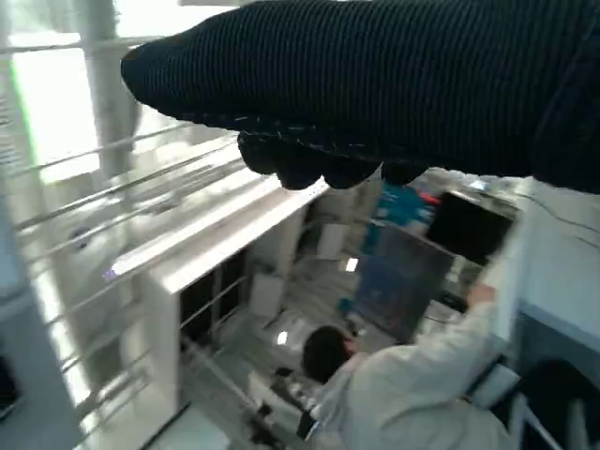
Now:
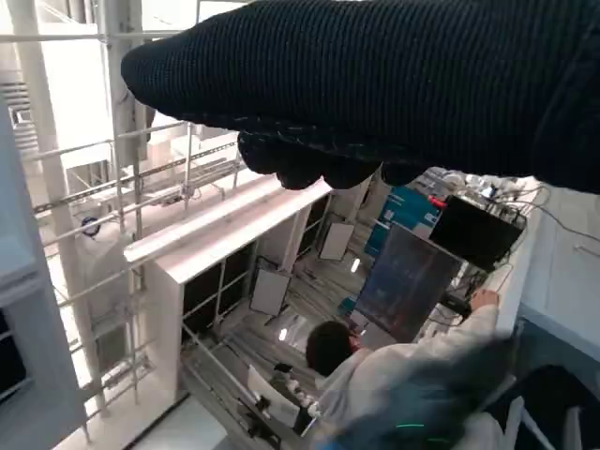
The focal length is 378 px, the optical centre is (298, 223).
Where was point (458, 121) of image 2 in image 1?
on the gripper
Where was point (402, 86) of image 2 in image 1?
on the gripper
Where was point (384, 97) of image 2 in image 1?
on the gripper
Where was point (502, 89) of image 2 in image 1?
on the gripper
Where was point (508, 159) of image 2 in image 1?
on the gripper
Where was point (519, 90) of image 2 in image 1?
on the gripper
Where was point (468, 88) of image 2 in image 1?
on the gripper
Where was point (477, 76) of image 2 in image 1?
on the gripper
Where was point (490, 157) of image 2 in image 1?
on the gripper
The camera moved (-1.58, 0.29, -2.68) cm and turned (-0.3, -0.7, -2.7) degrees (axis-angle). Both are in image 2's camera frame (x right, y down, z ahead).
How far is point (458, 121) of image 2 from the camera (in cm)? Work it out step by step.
Match in image 1: it moves with the camera, so can't triangulate
Estimated depth ≈ 5.9 cm
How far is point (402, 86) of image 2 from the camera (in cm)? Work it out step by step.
Match in image 1: it moves with the camera, so can't triangulate
Estimated depth ≈ 6.0 cm
